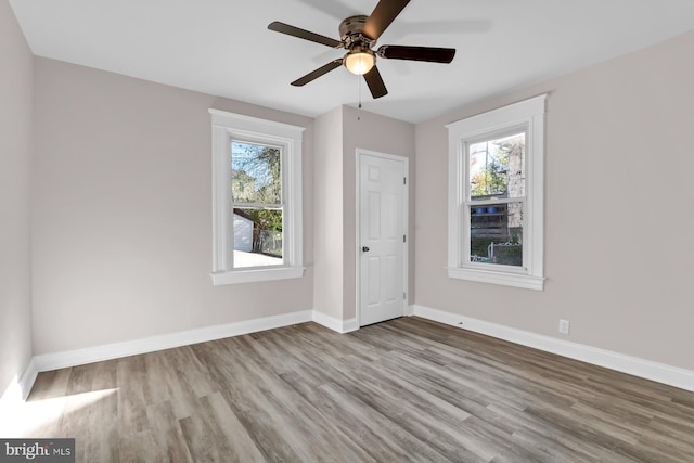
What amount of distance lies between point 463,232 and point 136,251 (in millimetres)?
3585

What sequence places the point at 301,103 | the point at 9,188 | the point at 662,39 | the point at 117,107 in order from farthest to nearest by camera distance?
the point at 301,103, the point at 117,107, the point at 662,39, the point at 9,188

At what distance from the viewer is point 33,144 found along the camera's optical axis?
277 cm

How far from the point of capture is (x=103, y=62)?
2914mm

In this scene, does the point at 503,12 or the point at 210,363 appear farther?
the point at 210,363

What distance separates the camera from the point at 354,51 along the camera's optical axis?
219cm

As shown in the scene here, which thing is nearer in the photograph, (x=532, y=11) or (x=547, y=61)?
(x=532, y=11)

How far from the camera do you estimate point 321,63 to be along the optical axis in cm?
297

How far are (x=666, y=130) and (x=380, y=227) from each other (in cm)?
277

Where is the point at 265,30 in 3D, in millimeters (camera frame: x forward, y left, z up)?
(2463, 603, 1478)

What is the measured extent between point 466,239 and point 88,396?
3.91 meters

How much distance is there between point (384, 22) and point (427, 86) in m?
1.65

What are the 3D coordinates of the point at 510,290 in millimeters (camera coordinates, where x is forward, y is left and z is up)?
(3596, -1756, -630)

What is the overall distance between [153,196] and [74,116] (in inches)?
35.6

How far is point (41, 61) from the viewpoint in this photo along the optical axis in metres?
2.82

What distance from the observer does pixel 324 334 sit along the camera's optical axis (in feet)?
12.6

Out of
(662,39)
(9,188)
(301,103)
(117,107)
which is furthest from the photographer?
(301,103)

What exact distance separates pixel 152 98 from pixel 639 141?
14.4 feet

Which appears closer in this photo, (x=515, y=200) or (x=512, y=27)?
(x=512, y=27)

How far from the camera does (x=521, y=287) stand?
349 cm

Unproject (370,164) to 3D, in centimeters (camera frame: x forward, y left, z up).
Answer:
(418, -29, 84)

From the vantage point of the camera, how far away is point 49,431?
201cm

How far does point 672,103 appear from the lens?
2.60 m
